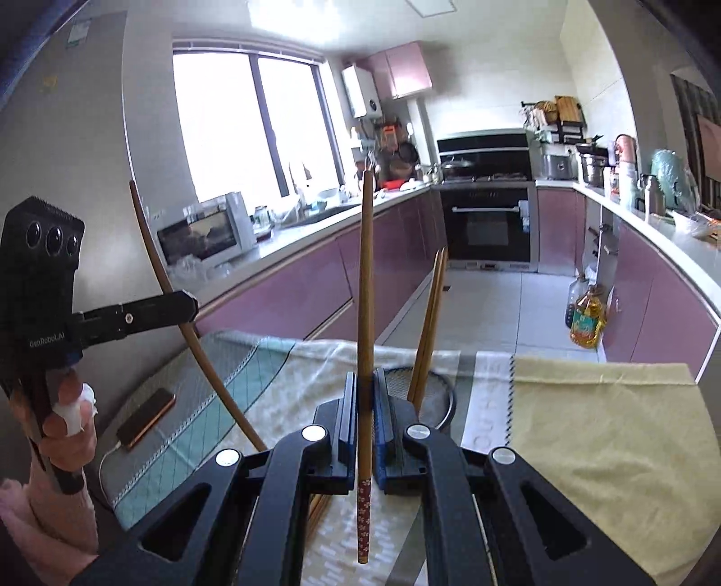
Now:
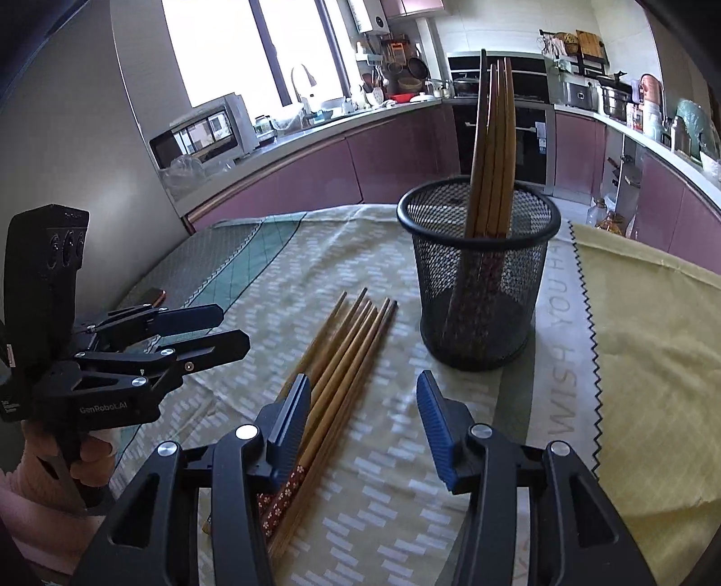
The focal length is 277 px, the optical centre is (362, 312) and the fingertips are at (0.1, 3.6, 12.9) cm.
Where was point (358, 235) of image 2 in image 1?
[334, 375]
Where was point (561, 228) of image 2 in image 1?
[502, 367]
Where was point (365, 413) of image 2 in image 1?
[329, 518]
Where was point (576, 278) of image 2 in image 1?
[504, 415]
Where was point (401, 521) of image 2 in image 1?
[346, 583]
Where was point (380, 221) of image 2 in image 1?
[351, 362]
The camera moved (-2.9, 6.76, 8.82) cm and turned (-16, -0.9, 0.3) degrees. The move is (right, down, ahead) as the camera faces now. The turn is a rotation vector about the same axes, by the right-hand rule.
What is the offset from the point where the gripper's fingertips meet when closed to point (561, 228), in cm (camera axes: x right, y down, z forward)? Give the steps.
Same point in image 1: (502, 367)
Lens distortion: too large to triangulate
Depth ≈ 23.0 cm
Right of the camera ≈ 21.3 cm
Down from the camera ≈ -9.0 cm
Offset = (right, down, depth) - fingertips = (21.3, -9.0, 23.0) - (0.1, 3.6, 12.9) = (21.2, -12.6, 10.1) cm
If I closed now, would that point be between the fingertips? no
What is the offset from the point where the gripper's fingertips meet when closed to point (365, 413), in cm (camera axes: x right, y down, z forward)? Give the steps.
Same point in image 1: (329, 518)
Lens distortion: too large to triangulate
Depth ≈ 16.3 cm
Right of the camera ≈ 0.2 cm
Down from the camera ≈ 6.3 cm
Offset = (right, down, depth) - fingertips = (0.2, 6.3, 16.3) - (0.1, 3.6, 12.9) = (0.1, 2.7, 3.4) cm
If I closed now, would that point be between the fingertips? no
